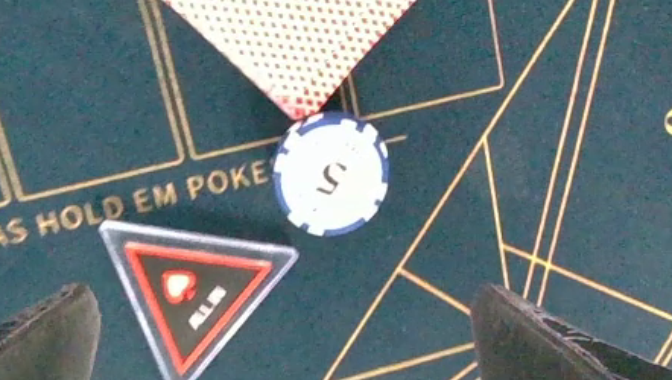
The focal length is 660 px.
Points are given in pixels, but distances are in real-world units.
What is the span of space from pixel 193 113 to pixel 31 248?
77 mm

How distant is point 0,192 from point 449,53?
0.565 ft

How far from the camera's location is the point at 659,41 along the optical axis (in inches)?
10.70

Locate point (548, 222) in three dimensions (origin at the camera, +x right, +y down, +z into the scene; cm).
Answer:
(8.6, 1.4, 27.4)

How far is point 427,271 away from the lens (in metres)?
0.27

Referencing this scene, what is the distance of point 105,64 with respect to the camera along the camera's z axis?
0.740 feet

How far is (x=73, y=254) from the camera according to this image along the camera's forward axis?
232 mm

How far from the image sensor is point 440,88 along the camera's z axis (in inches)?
10.04

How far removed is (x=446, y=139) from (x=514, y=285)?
0.226 ft

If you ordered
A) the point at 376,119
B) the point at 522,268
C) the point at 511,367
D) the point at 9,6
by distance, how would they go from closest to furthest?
1. the point at 511,367
2. the point at 9,6
3. the point at 376,119
4. the point at 522,268

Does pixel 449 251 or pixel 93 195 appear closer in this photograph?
pixel 93 195

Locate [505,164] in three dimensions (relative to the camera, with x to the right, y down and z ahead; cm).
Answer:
(6.7, -1.0, 26.6)

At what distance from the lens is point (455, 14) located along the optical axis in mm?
252

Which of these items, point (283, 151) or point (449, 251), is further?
point (449, 251)

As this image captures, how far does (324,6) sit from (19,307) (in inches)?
6.07

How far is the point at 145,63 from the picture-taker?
0.750ft

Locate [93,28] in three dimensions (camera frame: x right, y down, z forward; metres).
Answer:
(-0.084, -0.056, 0.223)

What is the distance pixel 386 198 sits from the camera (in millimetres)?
257

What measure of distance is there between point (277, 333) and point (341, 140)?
3.27 inches

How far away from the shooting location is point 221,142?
0.24 metres

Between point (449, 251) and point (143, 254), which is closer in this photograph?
point (143, 254)

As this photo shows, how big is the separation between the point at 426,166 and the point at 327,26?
0.224 ft

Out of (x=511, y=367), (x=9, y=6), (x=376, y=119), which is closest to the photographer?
(x=511, y=367)
